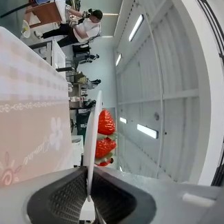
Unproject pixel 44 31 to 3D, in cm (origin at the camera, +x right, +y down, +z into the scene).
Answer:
(-147.4, -196.3, 176.7)

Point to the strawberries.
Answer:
[105,125]

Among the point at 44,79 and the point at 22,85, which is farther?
the point at 44,79

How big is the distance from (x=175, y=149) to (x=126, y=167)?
11.340 ft

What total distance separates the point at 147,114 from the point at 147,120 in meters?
0.239

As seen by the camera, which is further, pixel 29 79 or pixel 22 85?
pixel 29 79

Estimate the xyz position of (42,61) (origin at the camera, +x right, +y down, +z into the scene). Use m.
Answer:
(-0.269, -0.210, 0.335)

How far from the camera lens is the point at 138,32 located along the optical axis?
3094mm

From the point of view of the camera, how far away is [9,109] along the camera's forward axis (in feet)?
0.554

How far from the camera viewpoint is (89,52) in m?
4.584

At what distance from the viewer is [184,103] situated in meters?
2.009

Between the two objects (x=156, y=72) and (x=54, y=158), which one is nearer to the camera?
(x=54, y=158)

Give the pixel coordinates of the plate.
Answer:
(92,138)

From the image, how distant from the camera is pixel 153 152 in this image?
127.45 inches

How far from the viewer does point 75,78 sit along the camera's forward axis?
164.36 inches

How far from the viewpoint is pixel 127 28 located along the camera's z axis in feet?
12.647

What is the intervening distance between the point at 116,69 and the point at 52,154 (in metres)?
5.229

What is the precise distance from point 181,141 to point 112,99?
3.778 m

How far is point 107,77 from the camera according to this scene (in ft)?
16.581
